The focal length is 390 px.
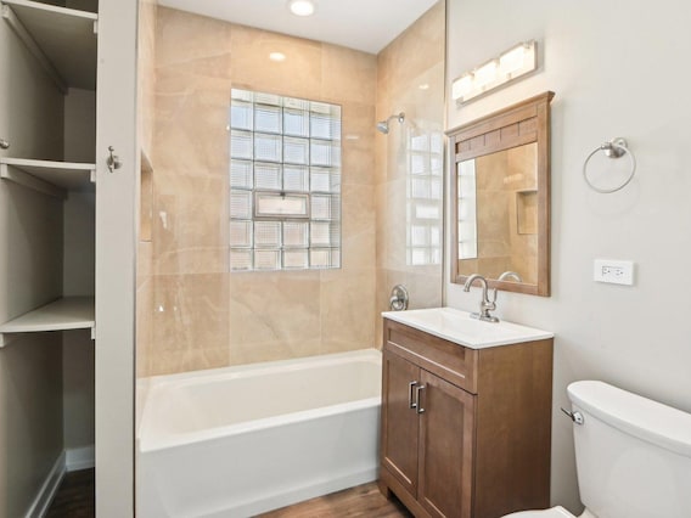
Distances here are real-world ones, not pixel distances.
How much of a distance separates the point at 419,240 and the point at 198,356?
164 cm

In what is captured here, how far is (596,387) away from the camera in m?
1.34

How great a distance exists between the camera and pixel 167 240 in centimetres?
246

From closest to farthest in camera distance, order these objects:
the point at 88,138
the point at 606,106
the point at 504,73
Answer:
the point at 606,106, the point at 504,73, the point at 88,138

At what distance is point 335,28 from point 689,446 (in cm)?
283

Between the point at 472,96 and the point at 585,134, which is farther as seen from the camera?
the point at 472,96

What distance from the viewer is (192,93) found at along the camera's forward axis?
251cm

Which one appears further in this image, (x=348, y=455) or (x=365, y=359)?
(x=365, y=359)

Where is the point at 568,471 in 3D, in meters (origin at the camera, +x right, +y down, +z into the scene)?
(0.90, 0.85, 1.57)

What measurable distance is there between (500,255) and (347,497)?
1.47 m

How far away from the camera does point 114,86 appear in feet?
4.83

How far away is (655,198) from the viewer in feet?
4.29

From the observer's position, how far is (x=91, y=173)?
1.48m

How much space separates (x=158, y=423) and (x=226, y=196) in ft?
4.65

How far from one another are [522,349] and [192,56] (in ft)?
8.34

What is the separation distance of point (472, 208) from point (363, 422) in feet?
4.34

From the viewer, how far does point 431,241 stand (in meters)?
2.49

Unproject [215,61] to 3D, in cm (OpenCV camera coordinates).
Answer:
(-85, -130, 257)

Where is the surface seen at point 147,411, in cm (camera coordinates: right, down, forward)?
(-106, 82, 210)

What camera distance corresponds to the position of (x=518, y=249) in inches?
72.0

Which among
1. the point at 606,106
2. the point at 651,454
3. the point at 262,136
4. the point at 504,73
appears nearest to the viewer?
the point at 651,454

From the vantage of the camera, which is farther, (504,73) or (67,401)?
(67,401)

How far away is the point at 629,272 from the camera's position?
138 cm
